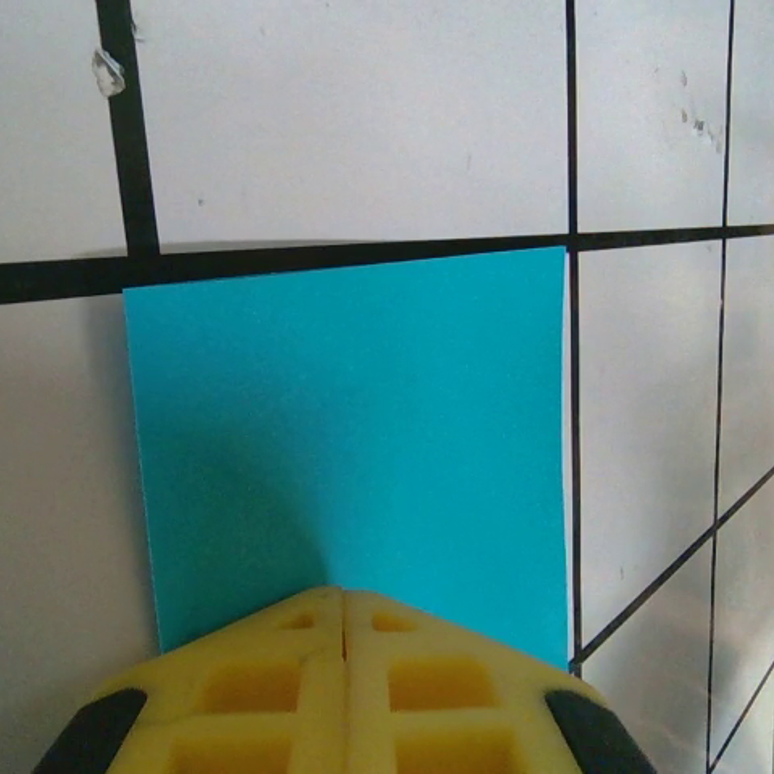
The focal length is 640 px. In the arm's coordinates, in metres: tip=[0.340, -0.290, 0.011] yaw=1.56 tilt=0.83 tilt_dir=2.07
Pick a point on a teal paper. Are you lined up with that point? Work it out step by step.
Teal paper: at (352, 426)
Going straight down, the gripper lands at: (324, 617)
Error right in the picture ≈ 0.005 m
Error up in the picture ≈ 0.029 m
Picture right, in the arm's axes = (cos(yaw), sin(yaw)) = (cos(1.56), sin(1.56)) = (0.011, 1.000)
Picture up, in the arm's axes = (-sin(yaw), cos(yaw)) = (-1.000, 0.011)
Move = error right × picture right + error up × picture up = 0.005 × (0.011, 1.000) + 0.029 × (-1.000, 0.011) = (-0.029, 0.005) m
Goal = tip + move = (0.340, -0.290) + (-0.029, 0.005) = (0.311, -0.285) m
Distance to move = √((-0.029)² + 0.005²) = 0.029 m
Lined up (within 0.02 m)? 0.029 ≥ 0.02, so no
